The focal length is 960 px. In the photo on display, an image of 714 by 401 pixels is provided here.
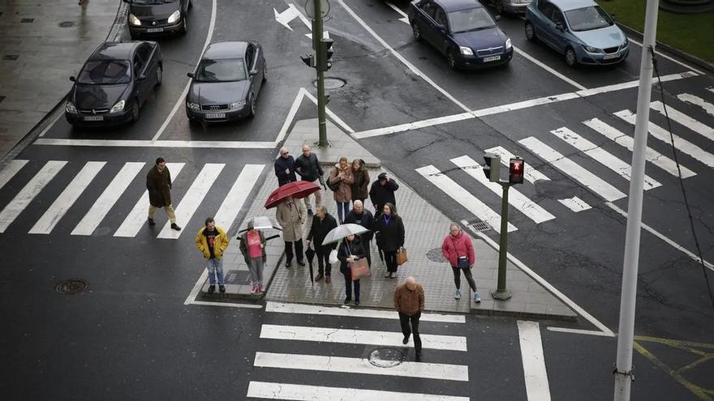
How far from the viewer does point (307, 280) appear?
18.8 meters

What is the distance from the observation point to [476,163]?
930 inches

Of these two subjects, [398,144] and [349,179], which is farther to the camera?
[398,144]

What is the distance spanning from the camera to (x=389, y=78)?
28.6m

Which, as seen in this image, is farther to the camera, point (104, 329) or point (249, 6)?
point (249, 6)

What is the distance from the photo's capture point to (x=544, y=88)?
2764cm

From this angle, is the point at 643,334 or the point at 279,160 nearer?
the point at 643,334

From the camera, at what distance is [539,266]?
19.2 m

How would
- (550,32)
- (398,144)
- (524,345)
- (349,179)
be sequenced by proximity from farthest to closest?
1. (550,32)
2. (398,144)
3. (349,179)
4. (524,345)

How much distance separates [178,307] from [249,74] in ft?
33.3

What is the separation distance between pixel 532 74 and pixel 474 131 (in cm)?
443

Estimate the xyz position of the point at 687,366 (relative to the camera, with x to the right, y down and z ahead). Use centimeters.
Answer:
(551, 277, 1599)

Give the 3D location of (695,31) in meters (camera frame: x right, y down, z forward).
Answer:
(10.99, -5.47, 31.14)

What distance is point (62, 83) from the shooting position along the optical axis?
95.5 feet

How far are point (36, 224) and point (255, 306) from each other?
630cm

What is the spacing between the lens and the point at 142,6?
32.0 m

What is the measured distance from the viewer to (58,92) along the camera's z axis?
28484 mm

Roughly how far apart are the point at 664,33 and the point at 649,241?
44.1 feet

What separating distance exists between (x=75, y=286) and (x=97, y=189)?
14.4 ft

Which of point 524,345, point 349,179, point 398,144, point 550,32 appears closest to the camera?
point 524,345

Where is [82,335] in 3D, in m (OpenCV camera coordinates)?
(-4.94, 2.44, 17.28)

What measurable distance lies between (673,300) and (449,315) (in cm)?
422

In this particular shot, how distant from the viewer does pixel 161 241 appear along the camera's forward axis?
67.2ft
